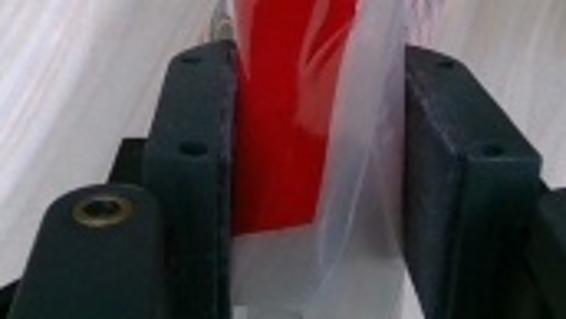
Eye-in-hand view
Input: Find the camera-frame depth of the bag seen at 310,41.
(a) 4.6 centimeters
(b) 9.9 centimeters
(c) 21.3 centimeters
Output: (b)
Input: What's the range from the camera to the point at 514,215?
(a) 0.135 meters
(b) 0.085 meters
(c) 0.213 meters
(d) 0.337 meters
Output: (b)
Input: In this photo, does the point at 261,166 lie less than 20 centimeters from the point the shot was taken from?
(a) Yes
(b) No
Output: (a)
